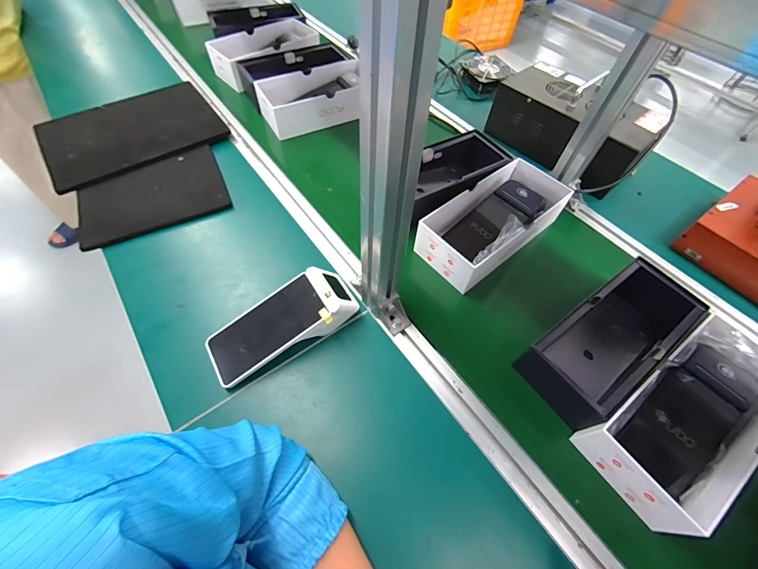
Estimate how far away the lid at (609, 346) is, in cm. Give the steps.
Endpoints: (546, 403), (675, 283)
Real size ≈ 24.6 cm
Size in the image = sqrt((675 - 546)^2 + (403 - 283)^2) = 176 px
Focal length ≈ 330 px
Distance = focal length * real size / size in the image = 330 * 24.6 / 176 = 46.1 cm
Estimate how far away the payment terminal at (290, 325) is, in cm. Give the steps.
Endpoints: (215, 372), (345, 284)
Real size ≈ 21.6 cm
Size in the image = sqrt((345 - 215)^2 + (372 - 284)^2) = 157 px
Distance = focal length * real size / size in the image = 330 * 21.6 / 157 = 45.4 cm
